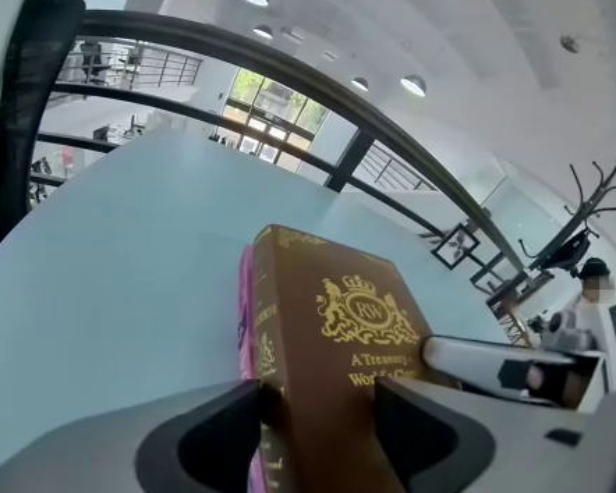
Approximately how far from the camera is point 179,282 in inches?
7.37

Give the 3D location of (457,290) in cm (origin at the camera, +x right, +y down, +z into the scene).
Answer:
(49.1, 13.4, 58.4)

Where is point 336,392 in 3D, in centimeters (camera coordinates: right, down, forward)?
(1.6, 8.4, 10.3)

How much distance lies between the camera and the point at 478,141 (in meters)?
2.993

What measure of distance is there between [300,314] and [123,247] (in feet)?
0.659

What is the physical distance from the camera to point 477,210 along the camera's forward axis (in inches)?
34.38

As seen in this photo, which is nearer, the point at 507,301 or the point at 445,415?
the point at 445,415

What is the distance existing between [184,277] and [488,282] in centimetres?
187.5

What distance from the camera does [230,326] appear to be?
0.587 ft

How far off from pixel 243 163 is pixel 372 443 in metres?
0.522

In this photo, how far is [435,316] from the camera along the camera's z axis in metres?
0.376

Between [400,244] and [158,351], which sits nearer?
[158,351]

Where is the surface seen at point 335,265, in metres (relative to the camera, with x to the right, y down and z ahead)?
(0.021, 0.014, 0.160)

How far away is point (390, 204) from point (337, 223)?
483mm

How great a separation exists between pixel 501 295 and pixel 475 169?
368.0cm

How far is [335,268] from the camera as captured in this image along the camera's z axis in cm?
15.8

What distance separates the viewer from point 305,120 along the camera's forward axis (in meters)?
6.398

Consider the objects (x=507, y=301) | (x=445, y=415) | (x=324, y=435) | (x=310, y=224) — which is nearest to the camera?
(x=445, y=415)

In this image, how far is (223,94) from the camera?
220.73 inches

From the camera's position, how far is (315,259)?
0.156 m

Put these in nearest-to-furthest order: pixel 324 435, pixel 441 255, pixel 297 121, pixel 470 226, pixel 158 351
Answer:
pixel 324 435 → pixel 158 351 → pixel 441 255 → pixel 470 226 → pixel 297 121

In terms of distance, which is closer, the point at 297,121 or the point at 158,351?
the point at 158,351

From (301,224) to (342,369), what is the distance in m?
0.295
